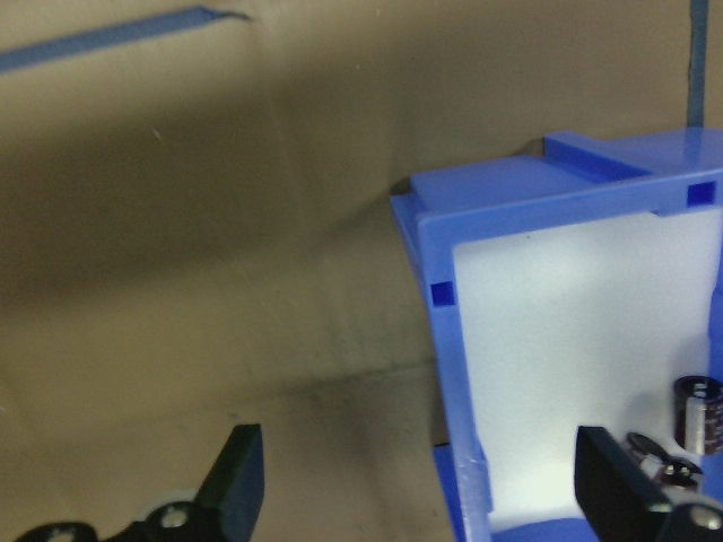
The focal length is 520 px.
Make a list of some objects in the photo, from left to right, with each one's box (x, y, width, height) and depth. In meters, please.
- blue tape strip: [0, 7, 247, 66], 0.277 m
- blue plastic bin: [392, 129, 331, 413], 0.275 m
- black cylindrical capacitor: [624, 432, 80, 59], 0.366 m
- black cylindrical capacitor: [674, 376, 49, 79], 0.348 m
- blue tape strip: [687, 0, 21, 126], 0.298 m

